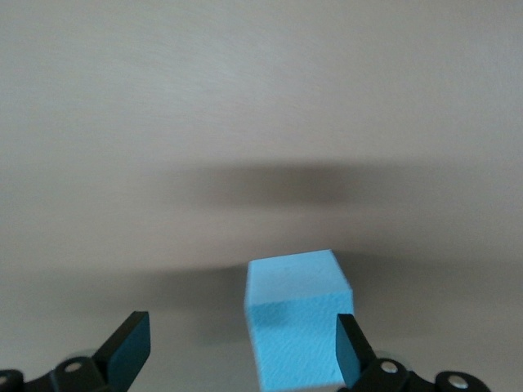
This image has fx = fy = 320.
Does reaching the blue block seen at [296, 318] mean moving the hand left or right? Answer: right
Let me know the depth of the blue block seen at [296, 318]. [inches] Answer: 6.8
